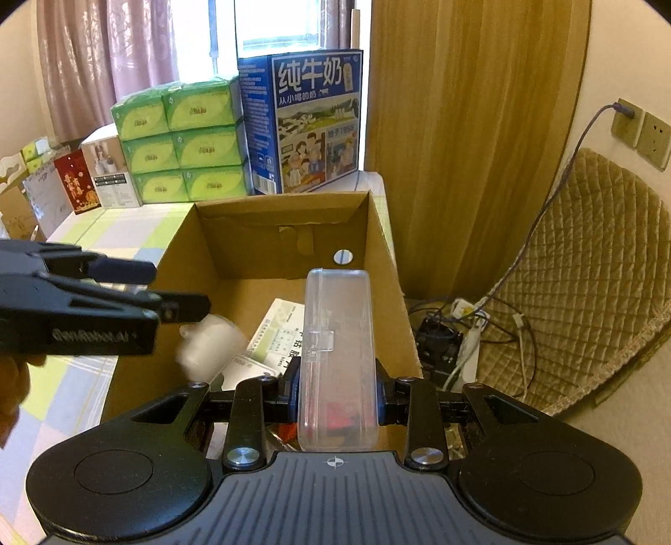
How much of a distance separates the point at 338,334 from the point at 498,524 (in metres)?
0.087

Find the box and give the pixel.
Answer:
(385, 268)

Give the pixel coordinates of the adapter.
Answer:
[210,346]

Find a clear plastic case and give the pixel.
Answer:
(337, 356)

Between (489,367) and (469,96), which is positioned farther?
(489,367)

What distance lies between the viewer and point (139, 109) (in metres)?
0.431

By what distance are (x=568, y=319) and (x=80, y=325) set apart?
0.717 metres

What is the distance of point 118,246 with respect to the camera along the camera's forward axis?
0.503 m

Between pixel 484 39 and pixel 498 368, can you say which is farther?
pixel 498 368

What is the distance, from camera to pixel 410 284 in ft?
3.036

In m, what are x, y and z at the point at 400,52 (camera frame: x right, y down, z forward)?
(0.132, -0.461, 0.474)

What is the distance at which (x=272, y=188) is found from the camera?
1.820 feet

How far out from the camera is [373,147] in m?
0.631

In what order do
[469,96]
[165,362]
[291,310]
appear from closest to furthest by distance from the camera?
[165,362] < [291,310] < [469,96]

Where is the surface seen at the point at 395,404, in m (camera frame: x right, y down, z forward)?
(0.020, 0.036, 0.094)

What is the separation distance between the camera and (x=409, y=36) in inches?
17.54

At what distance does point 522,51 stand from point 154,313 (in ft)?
2.504

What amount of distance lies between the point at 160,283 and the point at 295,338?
152mm

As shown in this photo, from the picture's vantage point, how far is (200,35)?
1.107m

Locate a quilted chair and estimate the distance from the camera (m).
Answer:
[587,272], 0.465 m

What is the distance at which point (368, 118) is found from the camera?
583 millimetres
